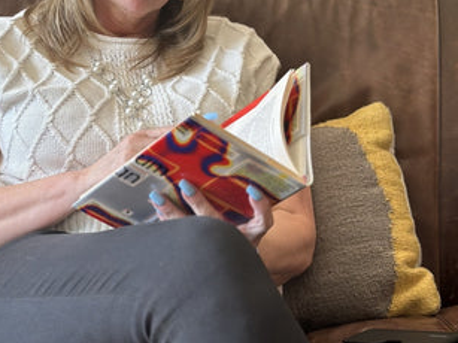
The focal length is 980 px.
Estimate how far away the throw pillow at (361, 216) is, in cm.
160.4
